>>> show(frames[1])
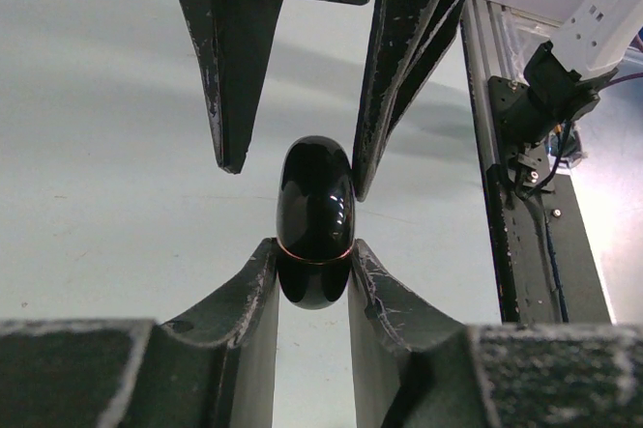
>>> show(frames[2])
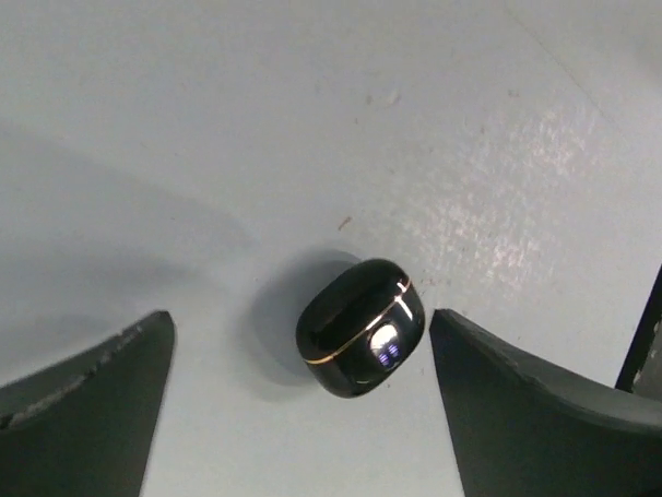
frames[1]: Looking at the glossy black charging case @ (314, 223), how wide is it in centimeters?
2.2 centimetres
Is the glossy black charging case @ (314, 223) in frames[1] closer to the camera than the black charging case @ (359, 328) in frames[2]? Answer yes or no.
yes
